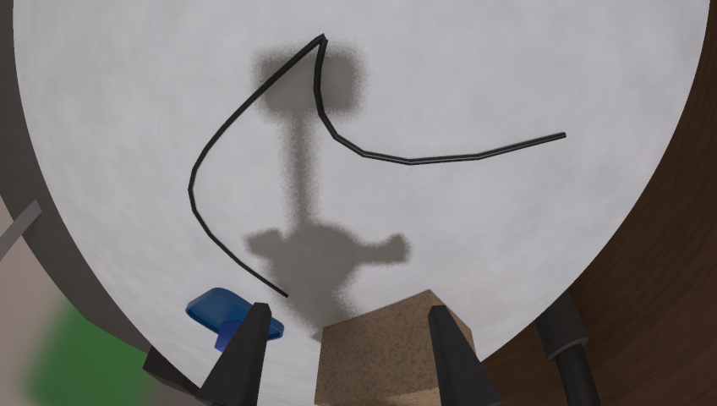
<question>Pixel (x=101, y=228) and the box @ (x=382, y=357): distance?</question>
<answer>about 0.339 meters</answer>
<question>How far from pixel (x=522, y=101) is the tray @ (x=225, y=311)?</question>
<answer>about 0.349 meters</answer>
<question>camera to pixel (x=497, y=235) distance pls</question>
<answer>about 0.192 meters</answer>
